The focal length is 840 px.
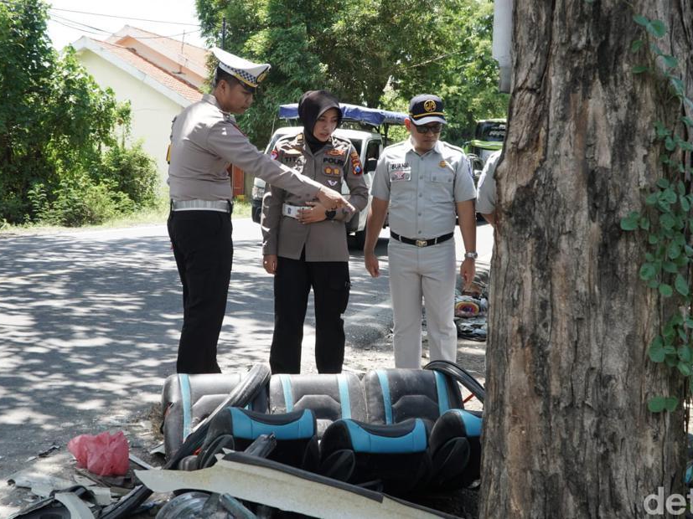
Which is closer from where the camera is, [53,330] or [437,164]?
[437,164]

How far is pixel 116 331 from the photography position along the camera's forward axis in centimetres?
729

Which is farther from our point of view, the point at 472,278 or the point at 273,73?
the point at 273,73

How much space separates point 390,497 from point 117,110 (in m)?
21.4

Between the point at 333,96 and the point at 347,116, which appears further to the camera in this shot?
the point at 347,116

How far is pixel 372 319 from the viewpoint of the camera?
8.19 meters

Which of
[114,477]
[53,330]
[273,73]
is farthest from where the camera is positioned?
[273,73]

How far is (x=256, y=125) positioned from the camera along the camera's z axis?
28.7 m

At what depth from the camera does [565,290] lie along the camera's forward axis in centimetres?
250

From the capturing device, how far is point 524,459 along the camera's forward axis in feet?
8.51

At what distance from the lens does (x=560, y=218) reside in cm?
250

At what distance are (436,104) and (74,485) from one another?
10.0 feet

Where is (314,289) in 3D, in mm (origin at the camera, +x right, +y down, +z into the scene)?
(-197, 184, 5167)

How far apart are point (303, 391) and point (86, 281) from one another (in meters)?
6.34

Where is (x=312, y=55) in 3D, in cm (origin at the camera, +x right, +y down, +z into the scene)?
(-116, -686, 2807)

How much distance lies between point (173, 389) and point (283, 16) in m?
26.0

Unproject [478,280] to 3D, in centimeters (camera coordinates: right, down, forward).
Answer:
(151, 25, 959)

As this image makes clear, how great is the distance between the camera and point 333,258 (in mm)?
5070

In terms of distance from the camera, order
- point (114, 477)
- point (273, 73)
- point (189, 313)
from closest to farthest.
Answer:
point (114, 477), point (189, 313), point (273, 73)

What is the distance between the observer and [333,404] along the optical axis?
407 centimetres

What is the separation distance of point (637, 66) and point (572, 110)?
0.70 feet

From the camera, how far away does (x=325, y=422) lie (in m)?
3.92

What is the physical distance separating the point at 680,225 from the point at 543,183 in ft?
1.33
